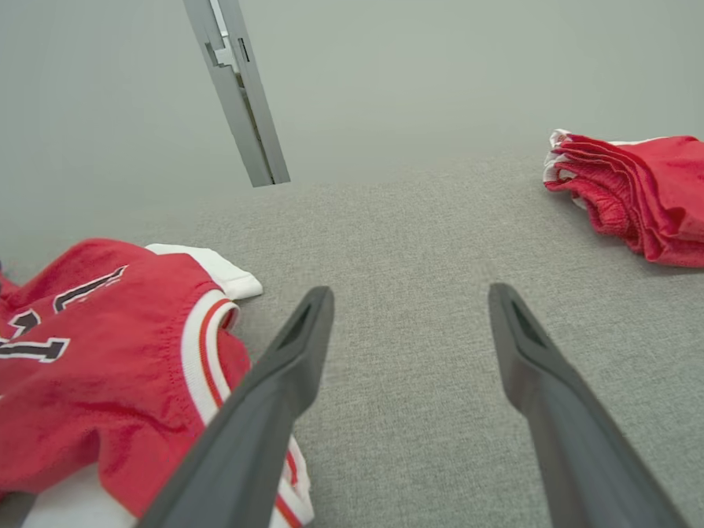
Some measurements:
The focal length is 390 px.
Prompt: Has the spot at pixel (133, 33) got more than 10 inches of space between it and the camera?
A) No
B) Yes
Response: B

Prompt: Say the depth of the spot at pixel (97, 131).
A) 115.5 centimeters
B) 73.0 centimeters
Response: B

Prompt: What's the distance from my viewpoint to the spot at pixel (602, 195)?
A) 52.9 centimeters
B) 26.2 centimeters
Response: B

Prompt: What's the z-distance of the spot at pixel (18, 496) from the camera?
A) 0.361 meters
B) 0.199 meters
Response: B

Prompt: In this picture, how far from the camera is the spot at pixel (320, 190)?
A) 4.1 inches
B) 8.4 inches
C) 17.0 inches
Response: C

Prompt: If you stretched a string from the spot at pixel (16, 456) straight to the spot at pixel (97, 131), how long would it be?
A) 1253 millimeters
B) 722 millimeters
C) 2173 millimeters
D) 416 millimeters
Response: B

